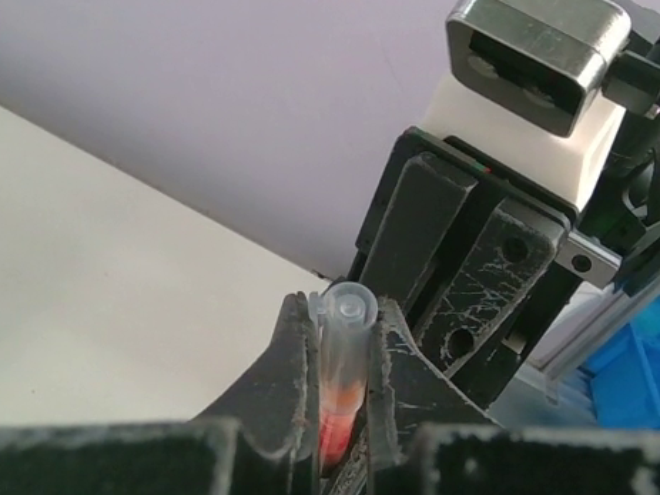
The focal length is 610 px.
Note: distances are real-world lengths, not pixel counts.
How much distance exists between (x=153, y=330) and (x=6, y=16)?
1.571 feet

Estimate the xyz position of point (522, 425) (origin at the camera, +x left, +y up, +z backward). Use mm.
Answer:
(-257, -237, -809)

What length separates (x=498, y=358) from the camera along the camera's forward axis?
0.208m

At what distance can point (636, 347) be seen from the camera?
0.849m

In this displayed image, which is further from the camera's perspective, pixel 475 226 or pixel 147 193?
pixel 147 193

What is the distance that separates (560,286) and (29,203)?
685 millimetres

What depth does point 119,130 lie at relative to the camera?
873 millimetres

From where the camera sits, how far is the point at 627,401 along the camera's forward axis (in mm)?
828

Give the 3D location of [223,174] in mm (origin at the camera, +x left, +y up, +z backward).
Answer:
(150, 103, -873)

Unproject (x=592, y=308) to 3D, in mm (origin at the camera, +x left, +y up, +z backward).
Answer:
(-357, -83, -817)

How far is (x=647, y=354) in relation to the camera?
89.6cm

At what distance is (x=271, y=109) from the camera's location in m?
0.799

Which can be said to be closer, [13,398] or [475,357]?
[475,357]

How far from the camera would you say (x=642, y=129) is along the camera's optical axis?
22.2 cm

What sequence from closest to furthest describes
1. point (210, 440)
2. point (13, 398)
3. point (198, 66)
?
point (210, 440), point (13, 398), point (198, 66)

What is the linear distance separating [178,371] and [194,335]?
5.1cm

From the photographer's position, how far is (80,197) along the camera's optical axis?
2.525 ft

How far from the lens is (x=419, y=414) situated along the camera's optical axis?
0.079 metres

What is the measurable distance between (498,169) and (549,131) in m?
0.020

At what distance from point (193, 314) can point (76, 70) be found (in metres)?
0.385

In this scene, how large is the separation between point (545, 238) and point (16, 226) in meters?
0.670

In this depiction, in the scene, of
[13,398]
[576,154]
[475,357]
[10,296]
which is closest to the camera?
[576,154]

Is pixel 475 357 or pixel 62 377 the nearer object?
pixel 475 357
